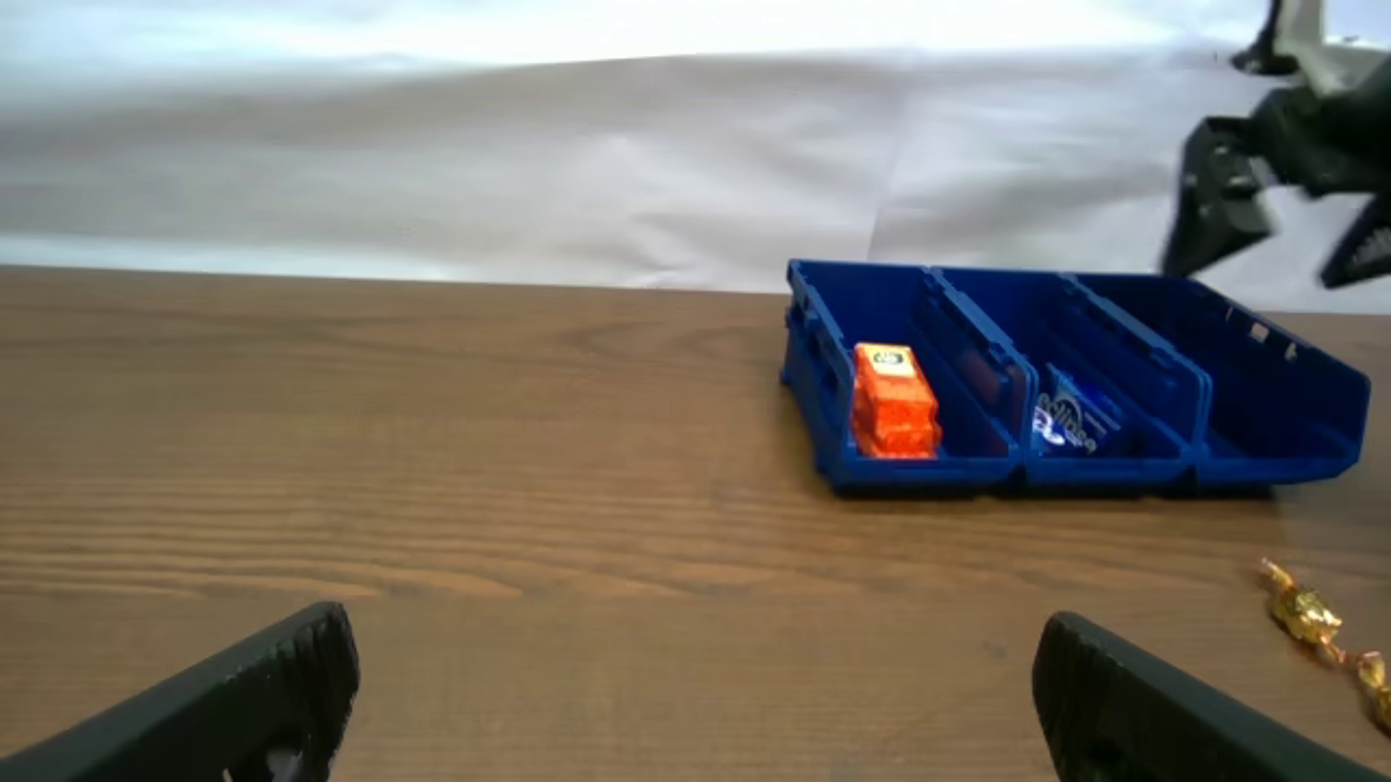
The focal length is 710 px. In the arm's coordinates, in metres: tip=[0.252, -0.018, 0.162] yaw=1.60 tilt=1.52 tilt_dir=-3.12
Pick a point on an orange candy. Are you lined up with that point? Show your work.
Orange candy: pixel (896, 431)
Where the gripper would land, going straight down: below the image
Gap right in the image ≈ 0.118 m
Gap up in the image ≈ 0.282 m
Image right, in the arm's axes = (cos(yaw), sin(yaw)) = (cos(1.60), sin(1.60)) = (-0.029, 1.000)
Image up, in the arm's axes = (-sin(yaw), cos(yaw)) = (-1.000, -0.029)
Move = gap right · image right + gap up · image up = 0.118 · (-0.029, 1.000) + 0.282 · (-1.000, -0.029) = (-0.285, 0.110) m
New position = tip + move = (0.252, -0.018) + (-0.285, 0.110) = (-0.033, 0.092) m
Length of the move = √((-0.285)² + 0.110²) = 0.305 m
Lined up (within 0.02 m)? 0.305 ≥ 0.02, so no
